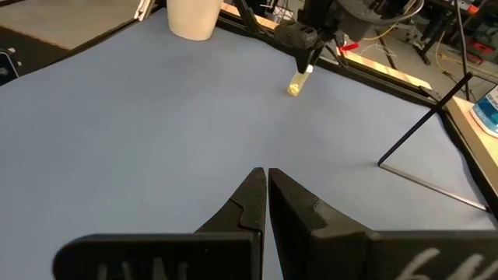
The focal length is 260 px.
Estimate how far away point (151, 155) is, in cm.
30.8
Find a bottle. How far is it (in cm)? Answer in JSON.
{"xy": [485, 109], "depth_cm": 27.7}
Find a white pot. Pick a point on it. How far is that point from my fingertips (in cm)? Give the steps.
Where the fingertips would meet: at (272, 184), depth ≈ 10.9 cm
White pot: at (192, 14), depth ≈ 49.8 cm
Ahead = object depth - fingertip depth = 49.8 - 10.9 = 38.9 cm
Right of the fingertips ≈ -11.9 cm
Down from the fingertips ≈ -26.6 cm
Straight-line distance = sqrt(ahead^2 + right^2 + down^2) = sqrt(38.9^2 + (-11.9)^2 + (-26.6)^2) = 48.6 cm
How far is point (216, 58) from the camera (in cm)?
51.6
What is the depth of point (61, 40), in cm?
192.4
